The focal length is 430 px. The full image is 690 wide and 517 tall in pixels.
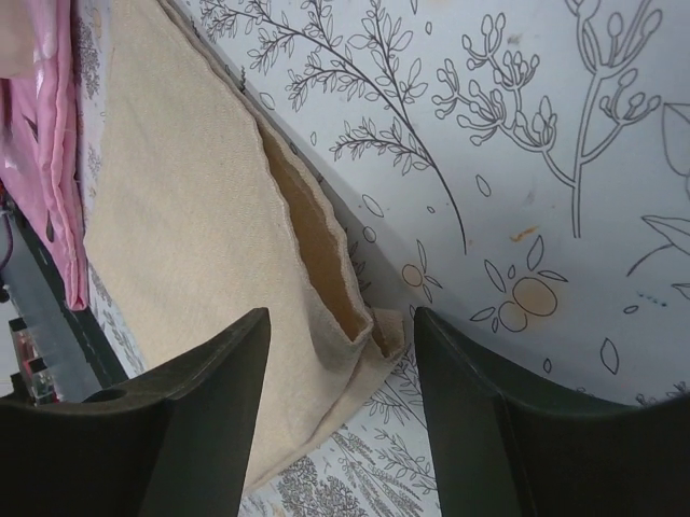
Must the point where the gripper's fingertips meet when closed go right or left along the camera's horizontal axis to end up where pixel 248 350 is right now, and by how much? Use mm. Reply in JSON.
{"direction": "left", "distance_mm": 25}

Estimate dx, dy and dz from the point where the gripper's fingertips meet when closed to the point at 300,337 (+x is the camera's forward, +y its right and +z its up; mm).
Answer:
(42, -19, -14)

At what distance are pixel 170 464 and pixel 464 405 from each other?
57 mm

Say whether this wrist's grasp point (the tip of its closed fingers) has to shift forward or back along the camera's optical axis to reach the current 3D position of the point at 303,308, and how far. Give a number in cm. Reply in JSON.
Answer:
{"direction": "forward", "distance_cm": 3.3}

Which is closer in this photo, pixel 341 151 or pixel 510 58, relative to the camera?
pixel 510 58

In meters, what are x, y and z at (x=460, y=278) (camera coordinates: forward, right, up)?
(0.137, 0.037, -0.005)

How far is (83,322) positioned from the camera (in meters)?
0.52

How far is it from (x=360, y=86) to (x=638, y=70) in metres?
0.08

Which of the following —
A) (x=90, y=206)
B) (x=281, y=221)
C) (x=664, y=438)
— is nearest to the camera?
(x=664, y=438)

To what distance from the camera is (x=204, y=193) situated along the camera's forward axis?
8.84 inches

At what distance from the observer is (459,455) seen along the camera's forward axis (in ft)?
0.30

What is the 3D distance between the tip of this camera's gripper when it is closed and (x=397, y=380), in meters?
0.04

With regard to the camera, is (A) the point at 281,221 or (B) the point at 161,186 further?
(B) the point at 161,186

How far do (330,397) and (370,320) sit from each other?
0.174 feet

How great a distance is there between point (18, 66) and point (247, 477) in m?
0.34

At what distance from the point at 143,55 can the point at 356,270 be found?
16.9cm

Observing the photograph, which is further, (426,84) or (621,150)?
(426,84)

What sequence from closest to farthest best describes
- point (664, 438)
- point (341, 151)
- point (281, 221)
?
point (664, 438) < point (341, 151) < point (281, 221)

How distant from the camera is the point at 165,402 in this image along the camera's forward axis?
68 mm

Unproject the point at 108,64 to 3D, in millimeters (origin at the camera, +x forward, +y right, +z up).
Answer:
(259, -147, 123)

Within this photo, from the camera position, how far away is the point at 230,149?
195mm

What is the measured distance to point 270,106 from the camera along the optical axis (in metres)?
0.17

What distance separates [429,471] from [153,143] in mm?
227

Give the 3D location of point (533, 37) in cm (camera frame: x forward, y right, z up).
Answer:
(10.3, 4.6, 5.6)

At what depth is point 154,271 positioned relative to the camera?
291mm

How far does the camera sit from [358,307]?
15.7 centimetres

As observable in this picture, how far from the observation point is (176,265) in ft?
0.88
